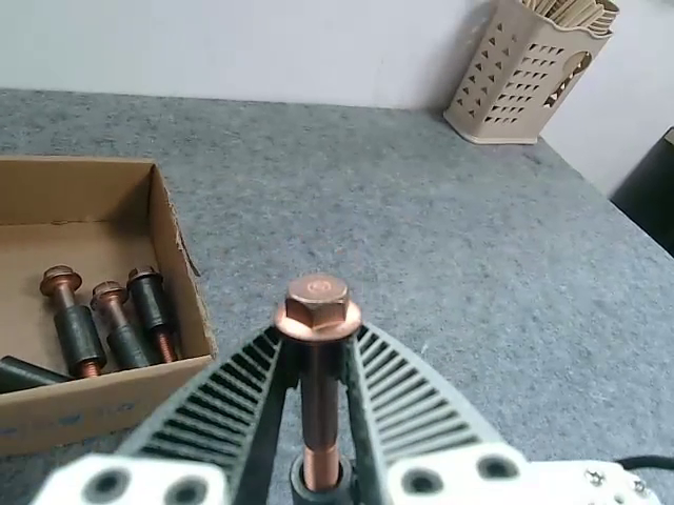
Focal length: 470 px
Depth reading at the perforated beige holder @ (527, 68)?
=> Around 58.2 centimeters.
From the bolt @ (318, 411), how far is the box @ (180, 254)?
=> Around 16.6 centimeters.
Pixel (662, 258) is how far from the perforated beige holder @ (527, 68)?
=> Around 28.1 centimeters.
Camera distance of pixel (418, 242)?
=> Around 42.9 centimeters.
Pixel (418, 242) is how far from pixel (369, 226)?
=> Around 4.8 centimeters.
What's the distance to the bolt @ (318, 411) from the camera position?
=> Around 12.3 centimeters.
